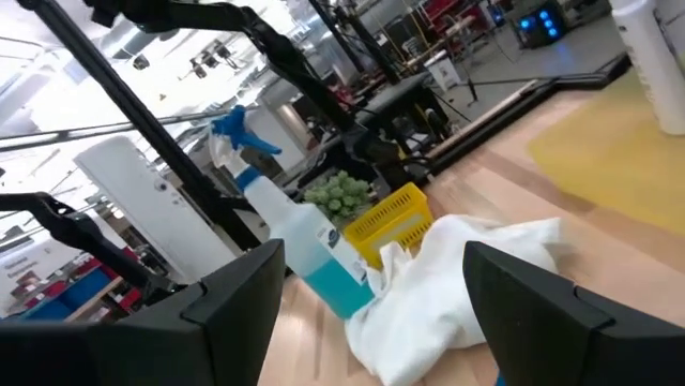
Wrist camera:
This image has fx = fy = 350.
On the wrist camera, does the arm need to shift up or down to be pointed dead at the white bottle near (653,53)?
Answer: up
Side of the white bottle near (653,53) with respect to the end effector: left or right?
Answer: right
teleop check: sideways distance from claw to the small yellow basket near (398,220) in centimeters? Round it.
Answer: right 7
Distance the end effector must still advance to draw even with the white bottle near (653,53) in centimeters? Round it. Just the number.
Answer: 28
